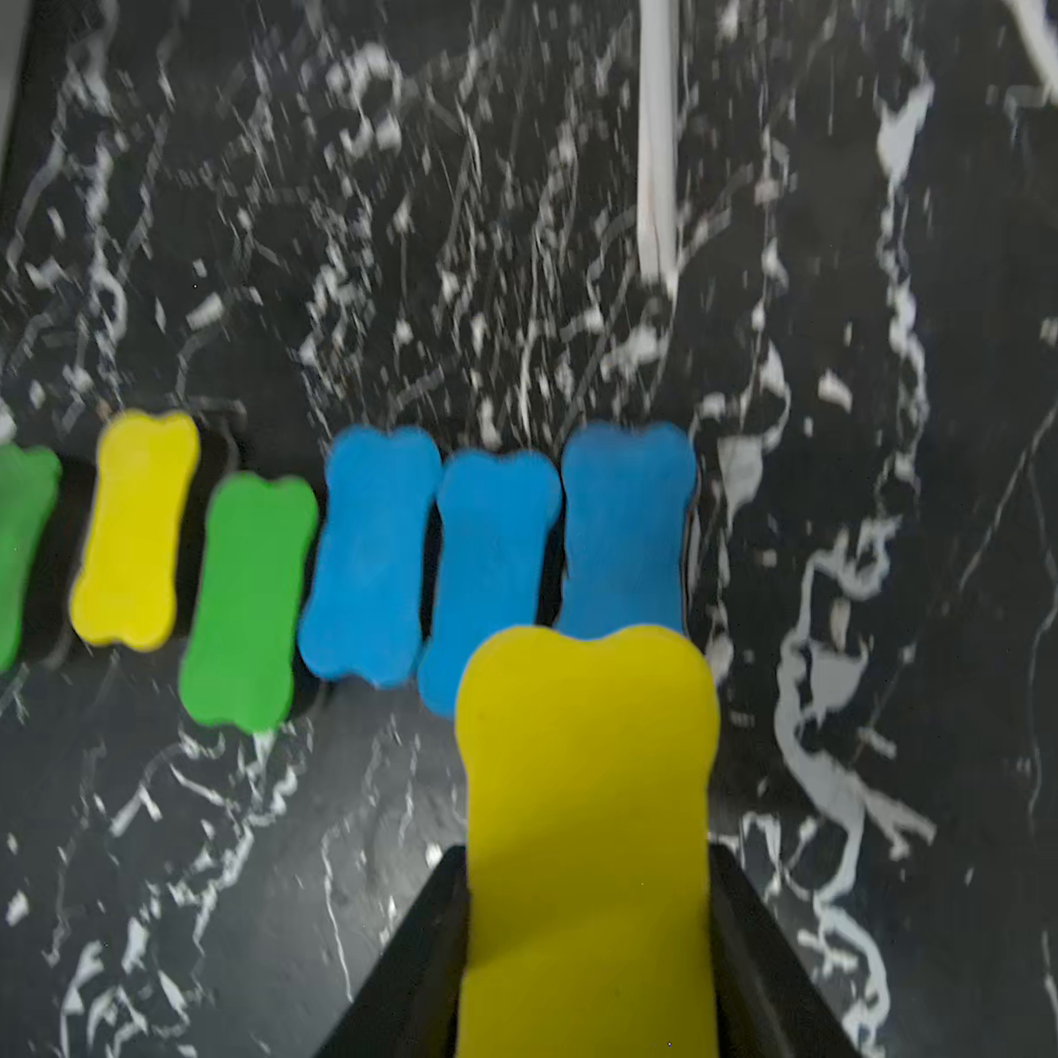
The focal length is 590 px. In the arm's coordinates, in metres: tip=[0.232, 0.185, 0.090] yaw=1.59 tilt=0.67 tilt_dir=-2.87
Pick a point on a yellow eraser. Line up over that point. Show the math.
Yellow eraser: at (148, 450)
Going straight down, the gripper lands at: (593, 874)
Error right in the picture ≈ -0.164 m
Error up in the picture ≈ 0.093 m
Picture right, in the arm's axes = (cos(yaw), sin(yaw)) = (cos(1.59), sin(1.59)) = (-0.019, 1.000)
Picture up, in the arm's axes = (-sin(yaw), cos(yaw)) = (-1.000, -0.019)
Move = error right * picture right + error up * picture up = -0.164 * (-0.019, 1.000) + 0.093 * (-1.000, -0.019) = (-0.090, -0.166) m
Goal = tip + move = (0.232, 0.185) + (-0.090, -0.166) = (0.142, 0.019) m
Length of the move = sqrt((-0.090)^2 + (-0.166)^2) = 0.189 m
Lined up already (within 0.02 m)? 0.189 >= 0.02, so no
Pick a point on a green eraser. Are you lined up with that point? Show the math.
Green eraser: at (259, 531)
Going straight down, the gripper lands at: (593, 874)
Error right in the picture ≈ -0.119 m
Error up in the picture ≈ 0.066 m
Picture right, in the arm's axes = (cos(yaw), sin(yaw)) = (cos(1.59), sin(1.59)) = (-0.019, 1.000)
Picture up, in the arm's axes = (-sin(yaw), cos(yaw)) = (-1.000, -0.019)
Move = error right * picture right + error up * picture up = -0.119 * (-0.019, 1.000) + 0.066 * (-1.000, -0.019) = (-0.064, -0.120) m
Goal = tip + move = (0.232, 0.185) + (-0.064, -0.120) = (0.168, 0.065) m
Length of the move = sqrt((-0.064)^2 + (-0.120)^2) = 0.136 m
Lined up (within 0.02 m)? 0.136 >= 0.02, so no
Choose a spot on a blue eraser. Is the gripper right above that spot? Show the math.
Blue eraser: at (360, 629)
Going straight down, the gripper lands at: (593, 874)
Error right in the picture ≈ -0.082 m
Error up in the picture ≈ 0.038 m
Picture right, in the arm's axes = (cos(yaw), sin(yaw)) = (cos(1.59), sin(1.59)) = (-0.019, 1.000)
Picture up, in the arm's axes = (-sin(yaw), cos(yaw)) = (-1.000, -0.019)
Move = error right * picture right + error up * picture up = -0.082 * (-0.019, 1.000) + 0.038 * (-1.000, -0.019) = (-0.036, -0.083) m
Goal = tip + move = (0.232, 0.185) + (-0.036, -0.083) = (0.196, 0.102) m
Length of the move = sqrt((-0.036)^2 + (-0.083)^2) = 0.090 m
Lined up (within 0.02 m)? 0.090 >= 0.02, so no
